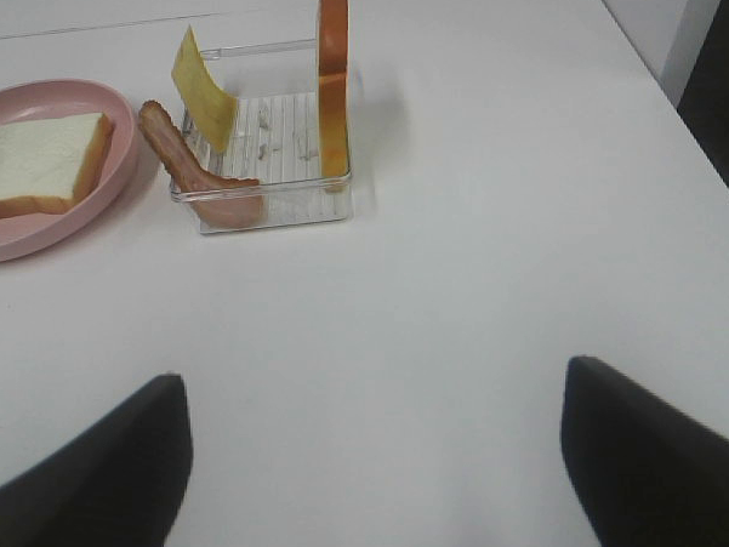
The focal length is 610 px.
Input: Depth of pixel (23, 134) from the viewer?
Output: Its depth is about 0.520 meters.
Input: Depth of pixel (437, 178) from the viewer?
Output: Its depth is about 0.489 meters.
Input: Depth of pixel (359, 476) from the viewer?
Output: Its depth is about 0.343 meters.
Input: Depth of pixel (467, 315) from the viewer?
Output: Its depth is about 0.404 meters.
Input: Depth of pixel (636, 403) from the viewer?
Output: Its depth is about 0.099 meters.
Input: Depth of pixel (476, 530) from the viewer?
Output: Its depth is about 0.321 meters.
